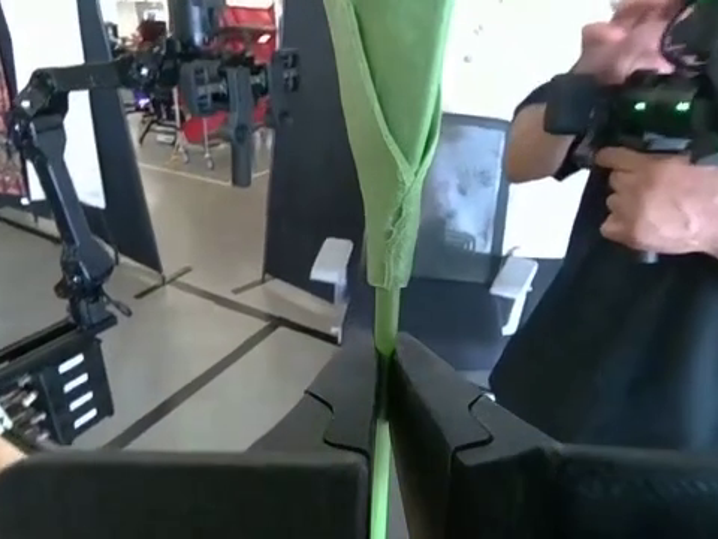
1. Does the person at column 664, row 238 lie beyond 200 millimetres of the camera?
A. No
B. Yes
B.
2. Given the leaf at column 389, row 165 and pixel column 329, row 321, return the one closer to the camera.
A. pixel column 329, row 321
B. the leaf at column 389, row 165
B.
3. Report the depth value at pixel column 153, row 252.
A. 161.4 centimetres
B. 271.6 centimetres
B.
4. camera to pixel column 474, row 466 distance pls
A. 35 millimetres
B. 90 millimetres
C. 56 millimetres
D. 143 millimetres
C.
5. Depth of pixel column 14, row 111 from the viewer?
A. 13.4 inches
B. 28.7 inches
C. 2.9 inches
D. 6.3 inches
B.
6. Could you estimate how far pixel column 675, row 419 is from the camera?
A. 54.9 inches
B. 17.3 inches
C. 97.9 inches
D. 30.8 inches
B.
